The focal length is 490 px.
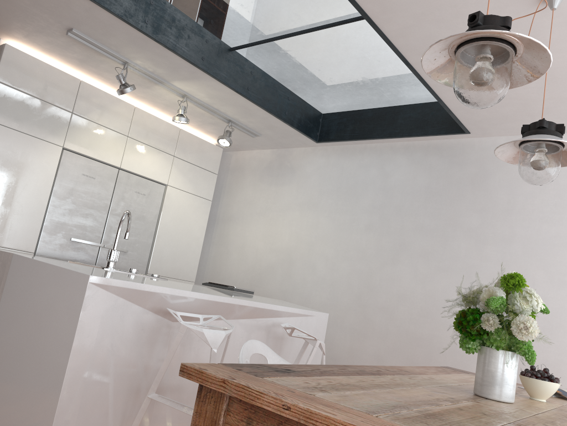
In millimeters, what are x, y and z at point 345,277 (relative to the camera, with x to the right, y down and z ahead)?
(568, 593, 4516)

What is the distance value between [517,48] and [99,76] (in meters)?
3.71

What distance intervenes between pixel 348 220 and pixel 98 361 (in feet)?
9.09

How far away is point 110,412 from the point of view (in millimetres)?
2521

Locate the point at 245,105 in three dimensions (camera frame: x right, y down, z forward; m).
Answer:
(-0.34, -0.94, 4.33)

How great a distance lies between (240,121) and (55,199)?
1.81 metres

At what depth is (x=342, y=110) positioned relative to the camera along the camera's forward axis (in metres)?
4.82

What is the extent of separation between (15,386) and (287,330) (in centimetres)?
156

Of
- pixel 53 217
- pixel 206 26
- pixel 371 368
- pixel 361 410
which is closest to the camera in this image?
pixel 361 410

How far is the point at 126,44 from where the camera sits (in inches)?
141

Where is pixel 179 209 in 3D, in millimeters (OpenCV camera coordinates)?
(-1090, -32, 5156)

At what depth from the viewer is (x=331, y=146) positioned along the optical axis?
4986 millimetres

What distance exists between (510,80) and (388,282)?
9.74 ft

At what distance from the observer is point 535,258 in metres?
3.58

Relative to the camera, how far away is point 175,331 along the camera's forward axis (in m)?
2.89

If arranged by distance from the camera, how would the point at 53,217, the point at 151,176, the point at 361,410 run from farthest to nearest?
the point at 151,176 → the point at 53,217 → the point at 361,410

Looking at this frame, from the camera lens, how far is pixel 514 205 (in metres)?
3.76

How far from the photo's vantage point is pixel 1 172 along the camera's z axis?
3.80m

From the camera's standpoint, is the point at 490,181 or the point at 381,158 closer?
the point at 490,181

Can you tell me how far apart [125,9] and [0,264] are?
69.8 inches

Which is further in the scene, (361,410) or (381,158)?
(381,158)

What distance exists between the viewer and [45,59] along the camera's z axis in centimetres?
413
